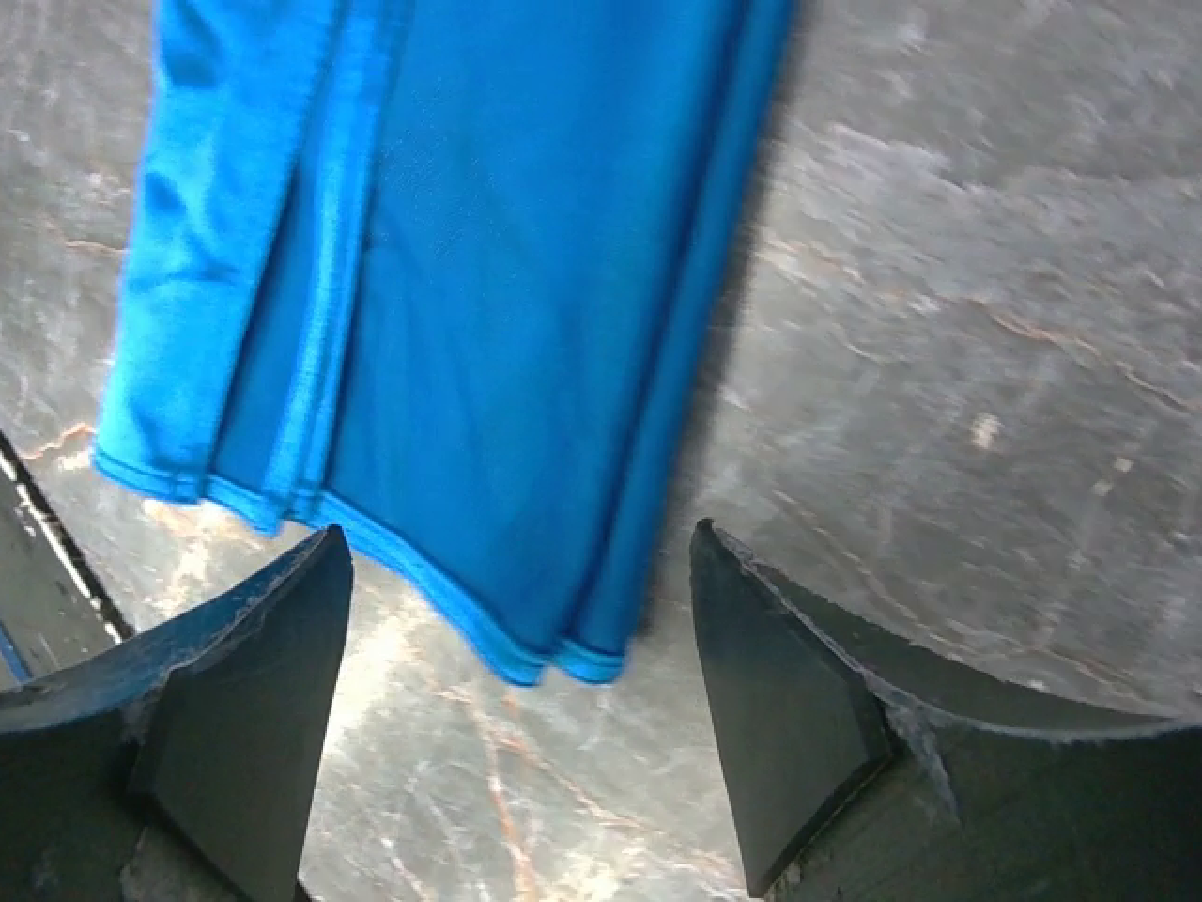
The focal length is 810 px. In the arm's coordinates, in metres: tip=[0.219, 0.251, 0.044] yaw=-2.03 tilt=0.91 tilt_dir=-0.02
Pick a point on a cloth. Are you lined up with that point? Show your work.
Cloth: at (446, 170)
Where the gripper would land if lowered vertically: (564, 528)
Offset right in the picture ≈ -0.034 m
Offset up in the picture ≈ 0.078 m
Picture right, in the arm's axes = (cos(yaw), sin(yaw)) = (cos(-2.03), sin(-2.03)) = (-0.443, -0.896)
Picture up, in the arm's axes = (-sin(yaw), cos(yaw)) = (0.896, -0.443)
Move = offset right × picture right + offset up × picture up = -0.034 × (-0.443, -0.896) + 0.078 × (0.896, -0.443) = (0.085, -0.004) m
New position = tip + move = (0.219, 0.251) + (0.085, -0.004) = (0.304, 0.247) m
Distance to move = √(0.085² + (-0.004)²) = 0.085 m
Lined up (within 0.02 m)? 0.085 ≥ 0.02, so no
